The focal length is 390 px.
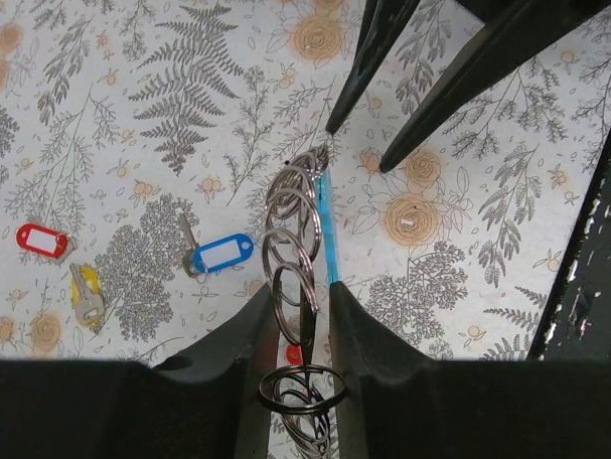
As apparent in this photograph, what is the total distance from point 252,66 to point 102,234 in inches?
7.44

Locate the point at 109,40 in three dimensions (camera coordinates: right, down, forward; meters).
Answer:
(-0.180, -0.173, 0.362)

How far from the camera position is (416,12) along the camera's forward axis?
1.046ft

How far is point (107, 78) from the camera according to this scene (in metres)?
0.35

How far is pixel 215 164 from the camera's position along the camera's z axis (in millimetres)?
324

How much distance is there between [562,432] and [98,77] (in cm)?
41.7

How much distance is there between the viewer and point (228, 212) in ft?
1.03

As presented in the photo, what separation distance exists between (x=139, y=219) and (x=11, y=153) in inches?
5.76

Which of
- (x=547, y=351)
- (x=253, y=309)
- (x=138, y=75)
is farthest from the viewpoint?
(x=138, y=75)

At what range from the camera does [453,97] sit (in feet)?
0.43

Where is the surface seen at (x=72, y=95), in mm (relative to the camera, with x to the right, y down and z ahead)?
(-211, -122, 358)

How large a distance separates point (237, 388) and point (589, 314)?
0.950 ft

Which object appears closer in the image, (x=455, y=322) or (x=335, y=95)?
(x=455, y=322)

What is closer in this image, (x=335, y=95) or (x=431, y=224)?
(x=431, y=224)

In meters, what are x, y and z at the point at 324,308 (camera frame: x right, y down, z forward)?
(0.014, 0.059, 0.290)

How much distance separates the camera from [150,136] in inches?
13.32

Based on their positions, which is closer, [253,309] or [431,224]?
[253,309]

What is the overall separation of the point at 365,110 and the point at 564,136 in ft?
0.49

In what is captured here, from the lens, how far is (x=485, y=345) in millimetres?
268

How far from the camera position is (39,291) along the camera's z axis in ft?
1.08

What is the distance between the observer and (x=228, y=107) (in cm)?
33.1

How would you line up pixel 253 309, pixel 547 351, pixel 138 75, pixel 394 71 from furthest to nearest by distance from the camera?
1. pixel 138 75
2. pixel 394 71
3. pixel 547 351
4. pixel 253 309

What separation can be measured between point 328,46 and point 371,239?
16.5cm
